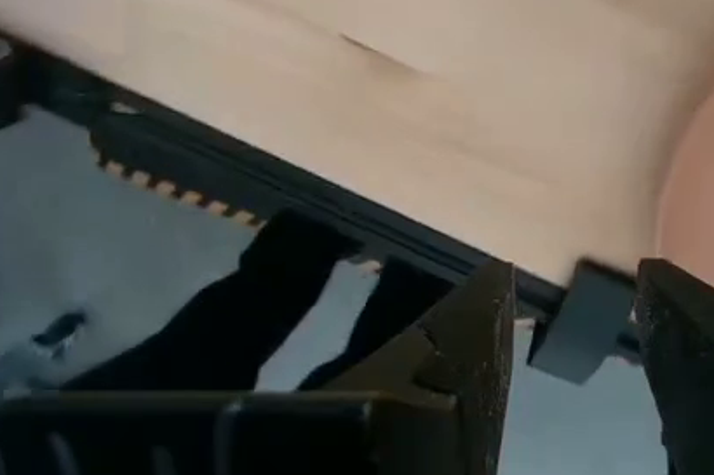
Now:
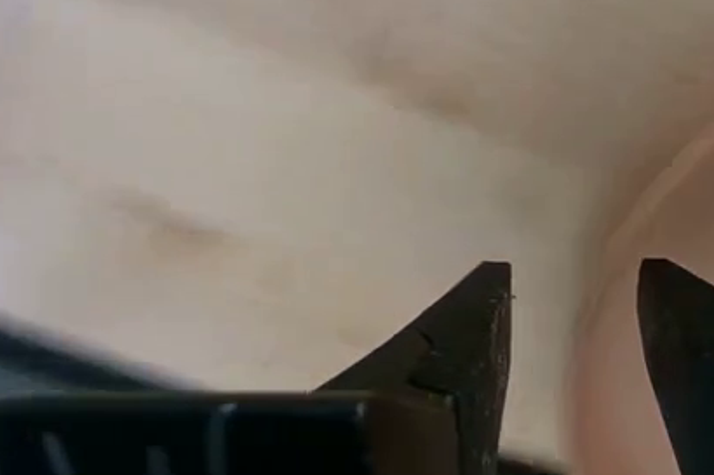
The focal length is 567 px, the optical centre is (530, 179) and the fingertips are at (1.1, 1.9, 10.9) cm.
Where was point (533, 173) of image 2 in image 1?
[648, 46]
